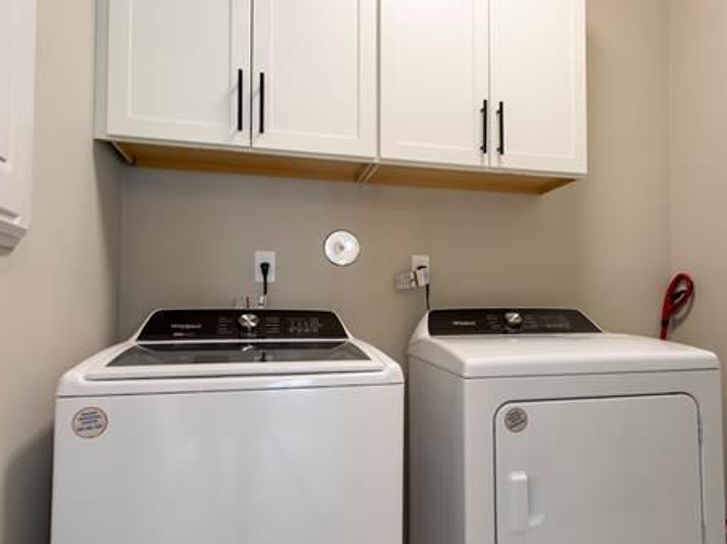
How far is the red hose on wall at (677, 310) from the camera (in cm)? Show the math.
Edges: (687, 273), (662, 339)
True span ≈ 32.2 cm
Apparent span = √((687 − 662)² + (339 − 273)²) = 71 px
Focal length ≈ 520 px
Depth = focal length × true span / apparent span = 520 × 32.2 / 71 = 235.8 cm
